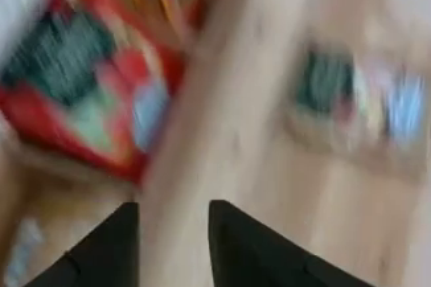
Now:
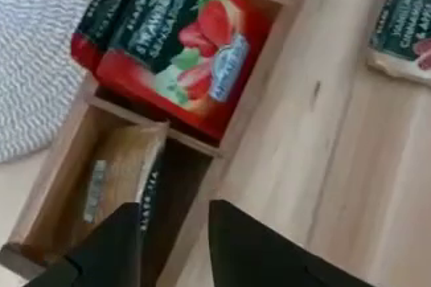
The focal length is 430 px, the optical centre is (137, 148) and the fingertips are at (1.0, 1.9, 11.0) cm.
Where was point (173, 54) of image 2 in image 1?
[87, 94]
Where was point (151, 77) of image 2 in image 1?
[62, 114]
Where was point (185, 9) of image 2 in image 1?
[100, 51]
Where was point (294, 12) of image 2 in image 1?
[212, 69]
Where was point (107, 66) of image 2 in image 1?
[19, 101]
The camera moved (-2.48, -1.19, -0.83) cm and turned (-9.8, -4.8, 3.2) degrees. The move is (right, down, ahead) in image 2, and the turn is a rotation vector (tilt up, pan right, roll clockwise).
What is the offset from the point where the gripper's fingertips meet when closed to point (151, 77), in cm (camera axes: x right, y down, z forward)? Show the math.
In image 1: (62, 114)
Lens distortion: small
Without the rotation = (62, 114) rotated by (9.8, 4.8, -3.2) degrees = (93, 42)
Parallax in x = 93 - 151 = -58 px
Pixels from centre = 93 - 137 = -44 px
Depth = (focal length × move right - pixels from centre × move ahead) / parallax = (430 × (-2.48) - (-44) × (-0.83)) / (-58) = (-1066.4 - 36.52) / (-58) = -1102.92 / (-58) = 19.0 cm
Right of the camera = (x - centre x) × depth / focal length = (151 - 137) × 19.0 / 430 = 0.6 cm
Down from the camera = (y - centre y) × depth / focal length = (77 - 148) × 19.0 / 430 = -3.1 cm
From the fingertips = (right, down, depth) - fingertips = (0.6, -3.1, 19.0) - (1.0, 1.9, 11.0) = (-0.4, -5.0, 8.0) cm
Between the fingers? no
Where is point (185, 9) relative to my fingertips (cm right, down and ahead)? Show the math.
In image 1: (100, 51)
Lens distortion: small
Without the rotation = (100, 51) rotated by (9.8, 4.8, -3.2) degrees = (127, -28)
Parallax in x = 127 - 185 = -58 px
Pixels from centre = 127 - 137 = -10 px
Depth = (focal length × move right - pixels from centre × move ahead) / parallax = (430 × (-2.48) - (-10) × (-0.83)) / (-58) = (-1066.4 - 8.3) / (-58) = -1074.7 / (-58) = 18.5 cm
Right of the camera = (x - centre x) × depth / focal length = (185 - 137) × 18.5 / 430 = 2.1 cm
Down from the camera = (y - centre y) × depth / focal length = (9 - 148) × 18.5 / 430 = -6.0 cm
From the fingertips = (right, down, depth) - fingertips = (2.1, -6.0, 18.5) - (1.0, 1.9, 11.0) = (1.1, -7.9, 7.5) cm
Between the fingers? no
